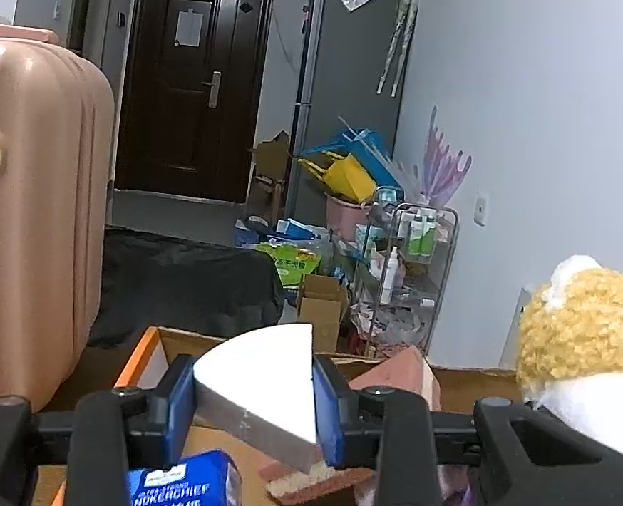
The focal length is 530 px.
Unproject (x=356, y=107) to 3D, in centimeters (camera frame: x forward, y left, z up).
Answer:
(282.3, -25.0, 78.4)

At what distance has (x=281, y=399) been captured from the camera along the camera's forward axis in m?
0.128

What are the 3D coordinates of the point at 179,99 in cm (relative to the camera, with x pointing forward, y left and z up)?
(433.2, 110.9, 131.5)

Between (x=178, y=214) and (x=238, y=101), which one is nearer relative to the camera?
(x=178, y=214)

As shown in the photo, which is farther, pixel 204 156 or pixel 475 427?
pixel 204 156

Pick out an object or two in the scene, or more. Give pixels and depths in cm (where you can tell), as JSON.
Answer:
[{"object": "blue tissue packet", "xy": [179, 487], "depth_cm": 20.5}, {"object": "white wedge-shaped sponge", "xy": [261, 389], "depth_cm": 13.0}, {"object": "pink sponge", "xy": [400, 373]}]

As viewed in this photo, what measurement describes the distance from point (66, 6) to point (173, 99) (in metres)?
1.682

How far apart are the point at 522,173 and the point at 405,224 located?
49.4 centimetres

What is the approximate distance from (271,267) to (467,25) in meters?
1.471

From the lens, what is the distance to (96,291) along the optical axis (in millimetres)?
372

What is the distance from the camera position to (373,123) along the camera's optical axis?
2860 mm

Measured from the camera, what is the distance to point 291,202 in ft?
9.687

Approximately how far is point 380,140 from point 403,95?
502 mm

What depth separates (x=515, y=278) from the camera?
57.76 inches

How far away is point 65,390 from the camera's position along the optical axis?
0.344m

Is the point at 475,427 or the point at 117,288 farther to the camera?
the point at 117,288

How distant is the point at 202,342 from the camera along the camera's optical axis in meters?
0.331

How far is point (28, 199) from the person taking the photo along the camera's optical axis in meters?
0.246
